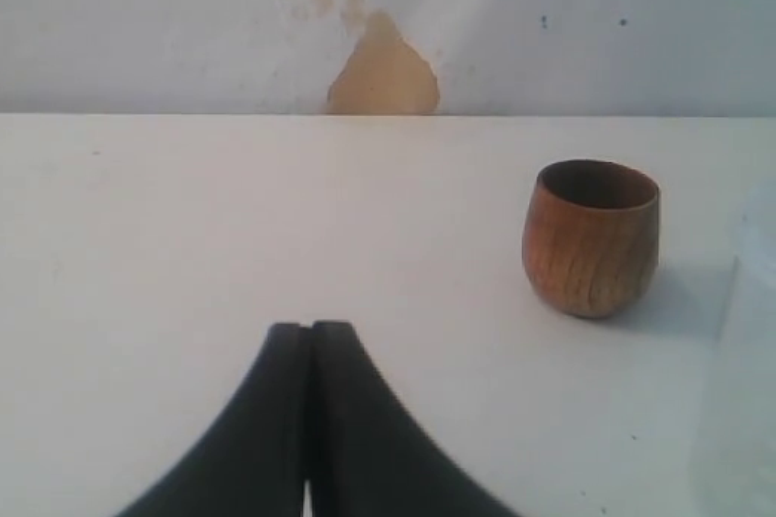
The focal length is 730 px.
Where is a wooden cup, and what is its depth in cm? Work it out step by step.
Position in the image: (592, 236)
Opposite edges: (585, 318), (596, 161)
Size in pixels = sqrt((596 - 585)**2 + (318 - 161)**2) = 157 px
True size ~ 8.2 cm
Distance from the camera = focal length * true size / size in pixels = 730 * 8.2 / 157 = 38.1 cm
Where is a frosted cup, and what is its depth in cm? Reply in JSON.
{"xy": [738, 409], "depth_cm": 24.5}
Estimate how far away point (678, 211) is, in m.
0.481
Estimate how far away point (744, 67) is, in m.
0.628
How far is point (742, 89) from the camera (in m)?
0.638
